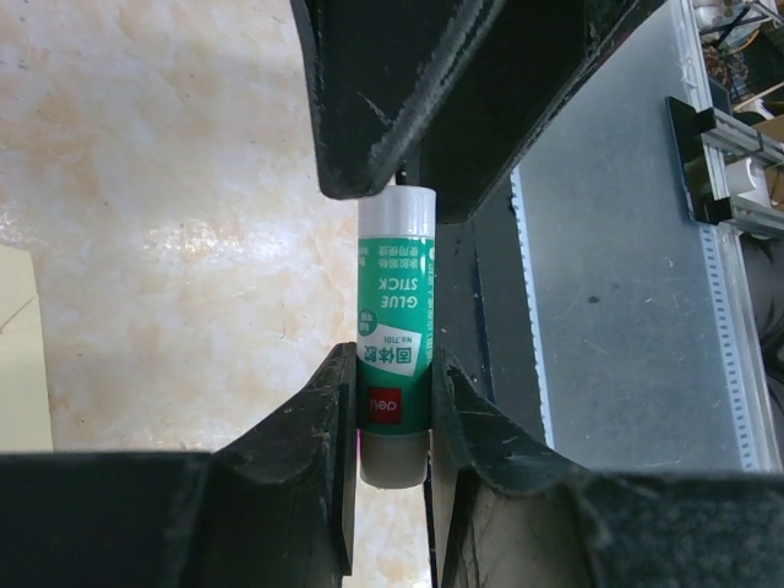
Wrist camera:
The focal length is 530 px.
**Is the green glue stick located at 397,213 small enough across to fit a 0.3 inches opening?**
nope

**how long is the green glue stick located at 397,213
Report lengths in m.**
Around 0.073 meters, longest side.

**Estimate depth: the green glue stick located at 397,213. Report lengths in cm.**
I'd say 12.5 centimeters.

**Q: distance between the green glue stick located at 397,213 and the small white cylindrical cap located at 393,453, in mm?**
approx 57 millimeters

